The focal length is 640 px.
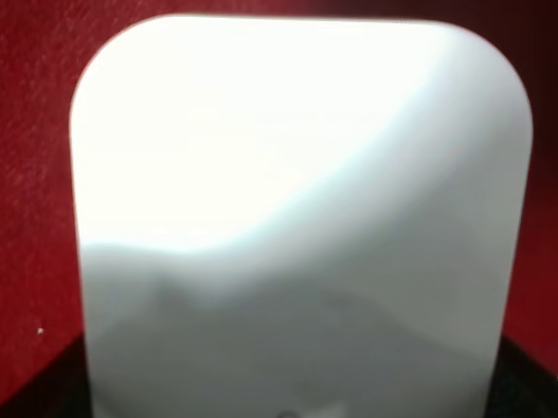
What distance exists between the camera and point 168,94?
7.7 cm

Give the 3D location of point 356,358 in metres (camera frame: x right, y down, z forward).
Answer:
(0.010, 0.020, 0.086)

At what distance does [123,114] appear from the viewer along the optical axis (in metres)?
0.077

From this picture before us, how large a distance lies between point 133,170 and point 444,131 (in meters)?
0.038

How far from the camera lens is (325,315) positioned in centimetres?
8.4

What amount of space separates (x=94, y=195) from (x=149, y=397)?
29 millimetres

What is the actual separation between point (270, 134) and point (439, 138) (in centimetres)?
2.0

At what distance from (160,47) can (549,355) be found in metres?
0.209

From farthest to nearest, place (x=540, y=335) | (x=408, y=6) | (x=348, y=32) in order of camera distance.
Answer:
(x=540, y=335)
(x=408, y=6)
(x=348, y=32)

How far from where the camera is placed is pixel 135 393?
88 mm

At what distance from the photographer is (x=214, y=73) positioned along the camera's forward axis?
0.076 meters

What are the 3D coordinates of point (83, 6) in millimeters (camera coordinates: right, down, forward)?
(-53, -54, 173)

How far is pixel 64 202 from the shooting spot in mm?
197

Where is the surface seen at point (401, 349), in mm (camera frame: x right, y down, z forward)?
(16, 19, 86)

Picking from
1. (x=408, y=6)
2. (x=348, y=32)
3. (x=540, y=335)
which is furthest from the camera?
(x=540, y=335)

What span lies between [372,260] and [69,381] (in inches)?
1.66

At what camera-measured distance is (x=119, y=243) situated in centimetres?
8.2

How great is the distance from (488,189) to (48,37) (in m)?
0.138

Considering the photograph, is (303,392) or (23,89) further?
(23,89)

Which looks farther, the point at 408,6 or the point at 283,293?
the point at 408,6

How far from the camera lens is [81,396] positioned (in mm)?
85

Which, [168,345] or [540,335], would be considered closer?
[168,345]

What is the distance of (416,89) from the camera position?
7.7cm
